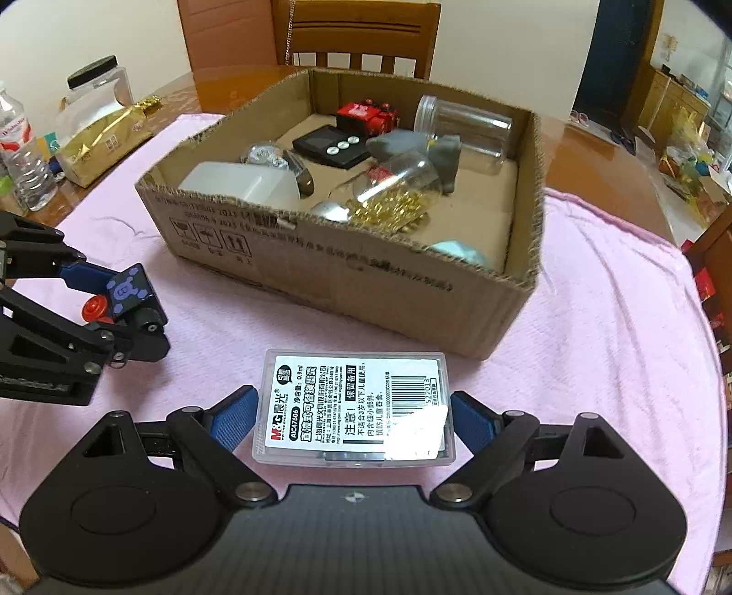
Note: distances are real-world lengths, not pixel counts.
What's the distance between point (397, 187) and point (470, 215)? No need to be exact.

Around 0.07 metres.

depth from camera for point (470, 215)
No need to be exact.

Around 0.24 metres.

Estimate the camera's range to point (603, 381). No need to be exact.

Around 0.18 metres.

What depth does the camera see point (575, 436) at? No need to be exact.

Around 0.07 metres.

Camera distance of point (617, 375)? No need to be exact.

Around 0.18 metres.

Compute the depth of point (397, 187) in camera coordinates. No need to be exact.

Around 0.21 metres.

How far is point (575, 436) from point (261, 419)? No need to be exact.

Around 0.11 metres.

